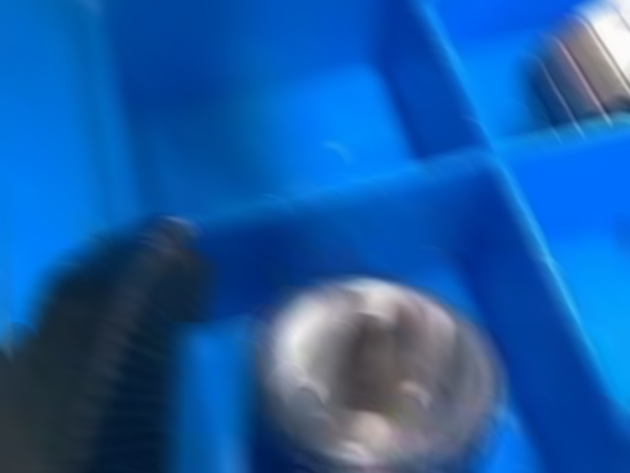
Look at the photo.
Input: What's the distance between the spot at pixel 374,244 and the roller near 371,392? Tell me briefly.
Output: Straight line: 3.3 cm.
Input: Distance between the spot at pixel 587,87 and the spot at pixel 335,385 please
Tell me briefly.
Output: Around 7.4 cm, point to point.
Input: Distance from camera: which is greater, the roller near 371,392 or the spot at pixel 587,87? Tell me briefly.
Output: The spot at pixel 587,87 is further away.
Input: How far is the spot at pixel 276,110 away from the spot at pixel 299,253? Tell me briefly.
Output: approx 5.0 cm
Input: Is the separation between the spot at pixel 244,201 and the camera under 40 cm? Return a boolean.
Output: true
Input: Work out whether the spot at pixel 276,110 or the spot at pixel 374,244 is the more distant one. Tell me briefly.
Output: The spot at pixel 276,110 is the farther one.
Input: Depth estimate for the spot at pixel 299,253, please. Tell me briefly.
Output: About 14.7 cm from the camera.
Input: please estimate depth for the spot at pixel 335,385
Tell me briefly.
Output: 12.5 cm.
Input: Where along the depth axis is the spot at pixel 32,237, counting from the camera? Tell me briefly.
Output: Somewhere near 11.4 cm.
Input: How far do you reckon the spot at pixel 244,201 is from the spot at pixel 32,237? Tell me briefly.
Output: That's roughly 6.6 cm.
